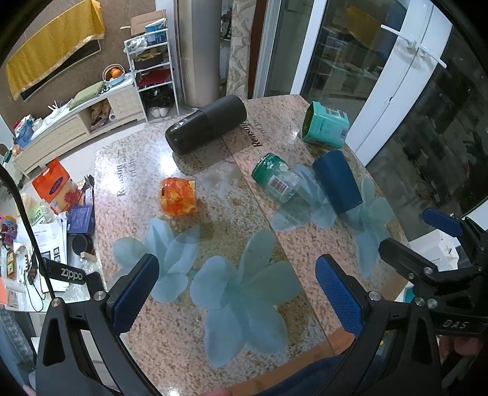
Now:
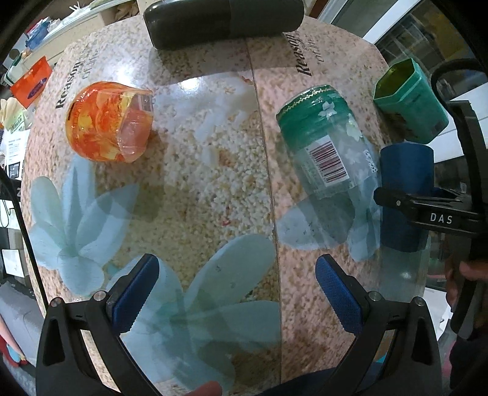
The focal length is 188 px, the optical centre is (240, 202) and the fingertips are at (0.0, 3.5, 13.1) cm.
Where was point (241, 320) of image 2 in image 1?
[272, 277]
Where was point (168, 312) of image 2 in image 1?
[232, 286]
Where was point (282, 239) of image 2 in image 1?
[275, 229]
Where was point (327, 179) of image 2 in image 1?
[281, 192]
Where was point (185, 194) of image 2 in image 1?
[223, 222]
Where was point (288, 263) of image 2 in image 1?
[283, 239]
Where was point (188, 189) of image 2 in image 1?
[224, 220]
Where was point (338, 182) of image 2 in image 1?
[285, 191]
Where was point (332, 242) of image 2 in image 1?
[303, 223]
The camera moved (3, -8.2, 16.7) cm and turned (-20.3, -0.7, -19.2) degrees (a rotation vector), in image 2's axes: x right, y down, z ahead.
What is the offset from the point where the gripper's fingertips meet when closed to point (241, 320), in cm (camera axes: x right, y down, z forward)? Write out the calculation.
Match in image 1: (272, 277)
Lens distortion: too large to triangulate
Depth by eye ~ 15.2 cm
Right of the camera ~ 0.1 cm
Down from the camera ~ 11.2 cm
From the fingertips = (right, down, depth) - fingertips = (0.1, 11.2, 15.2) - (0.0, 3.5, 13.1) = (0.1, 7.7, 2.1) cm
Between the fingers? no
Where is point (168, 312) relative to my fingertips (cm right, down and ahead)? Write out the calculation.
Match in image 1: (232, 286)
Lens distortion: too large to triangulate
Depth by eye ~ 14.2 cm
Right of the camera ~ -6.6 cm
Down from the camera ~ 10.2 cm
From the fingertips = (right, down, depth) - fingertips = (-6.6, 10.2, 14.2) - (0.0, 3.5, 13.1) = (-6.6, 6.7, 1.1) cm
Between the fingers? no
